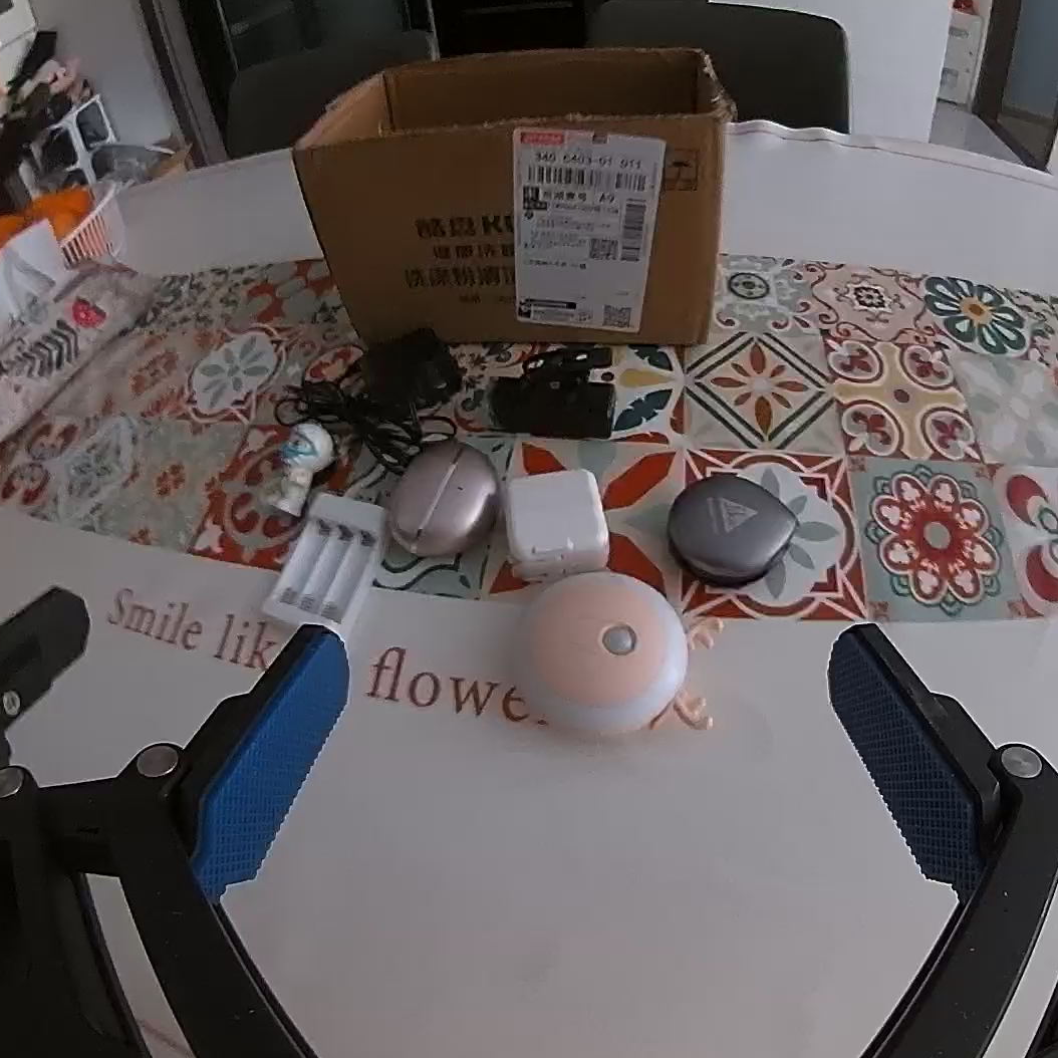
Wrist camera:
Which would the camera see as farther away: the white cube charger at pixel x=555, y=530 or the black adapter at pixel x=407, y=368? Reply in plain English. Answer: In terms of distance to the camera, between the white cube charger at pixel x=555, y=530 and the black adapter at pixel x=407, y=368 the larger belongs to the black adapter.
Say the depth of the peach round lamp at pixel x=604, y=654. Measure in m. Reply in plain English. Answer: The z-distance from the camera to the peach round lamp at pixel x=604, y=654 is 0.231 m.
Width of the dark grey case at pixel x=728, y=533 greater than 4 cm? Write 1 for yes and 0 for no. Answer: 1
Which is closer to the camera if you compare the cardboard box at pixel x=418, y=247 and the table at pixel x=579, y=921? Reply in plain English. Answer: Between the cardboard box at pixel x=418, y=247 and the table at pixel x=579, y=921, the lens is nearest to the table.
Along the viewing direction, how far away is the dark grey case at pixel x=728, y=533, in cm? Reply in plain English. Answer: In this image, the depth of the dark grey case at pixel x=728, y=533 is roughly 26.9 cm.
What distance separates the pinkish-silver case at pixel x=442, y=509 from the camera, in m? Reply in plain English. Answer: The pinkish-silver case at pixel x=442, y=509 appears at a camera distance of 0.286 m.
